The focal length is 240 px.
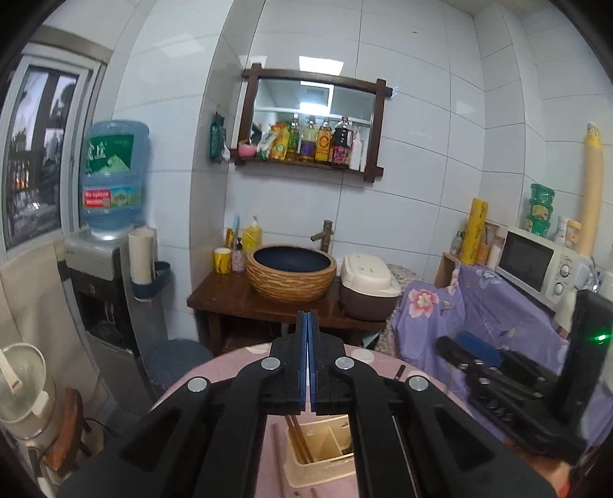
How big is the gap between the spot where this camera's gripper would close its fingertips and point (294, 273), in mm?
714

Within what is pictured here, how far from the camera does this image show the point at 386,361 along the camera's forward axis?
0.640 metres

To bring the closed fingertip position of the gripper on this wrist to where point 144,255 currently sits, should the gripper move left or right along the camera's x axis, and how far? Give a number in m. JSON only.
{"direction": "left", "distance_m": 0.515}

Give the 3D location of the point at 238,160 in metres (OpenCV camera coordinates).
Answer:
(-0.342, -0.483, 1.076)

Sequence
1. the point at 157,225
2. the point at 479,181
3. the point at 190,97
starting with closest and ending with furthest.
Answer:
the point at 190,97, the point at 157,225, the point at 479,181

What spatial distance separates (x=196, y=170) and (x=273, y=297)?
0.570 m

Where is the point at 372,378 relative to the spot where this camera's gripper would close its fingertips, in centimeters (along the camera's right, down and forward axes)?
(2.3, 0.8, -5.8)

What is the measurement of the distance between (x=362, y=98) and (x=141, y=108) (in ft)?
3.493

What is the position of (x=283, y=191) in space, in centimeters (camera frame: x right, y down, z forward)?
(-12.1, -33.2, 115.9)

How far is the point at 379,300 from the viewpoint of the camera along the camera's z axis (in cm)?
79.5

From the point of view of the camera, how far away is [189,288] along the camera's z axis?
34.77 inches

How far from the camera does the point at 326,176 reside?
3.732ft

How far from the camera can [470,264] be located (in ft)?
3.404

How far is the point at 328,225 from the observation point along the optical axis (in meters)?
1.130

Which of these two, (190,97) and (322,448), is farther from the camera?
(190,97)

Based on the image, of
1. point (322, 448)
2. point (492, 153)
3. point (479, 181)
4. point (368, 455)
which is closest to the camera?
point (368, 455)

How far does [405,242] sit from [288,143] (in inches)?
32.28

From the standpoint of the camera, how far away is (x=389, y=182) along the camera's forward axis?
3.760ft

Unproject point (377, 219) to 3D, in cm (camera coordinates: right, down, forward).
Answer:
(37.8, -20.2, 120.8)

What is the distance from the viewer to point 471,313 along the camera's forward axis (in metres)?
0.910

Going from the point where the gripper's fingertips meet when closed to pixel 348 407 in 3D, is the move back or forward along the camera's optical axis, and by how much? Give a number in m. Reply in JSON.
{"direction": "back", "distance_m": 0.064}

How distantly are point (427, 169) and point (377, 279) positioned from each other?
78.0 centimetres

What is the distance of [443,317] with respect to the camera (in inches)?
32.81

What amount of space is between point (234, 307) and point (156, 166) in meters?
0.632

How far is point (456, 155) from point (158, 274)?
5.230 ft

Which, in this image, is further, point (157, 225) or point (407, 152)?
point (407, 152)

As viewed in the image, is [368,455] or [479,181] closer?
[368,455]
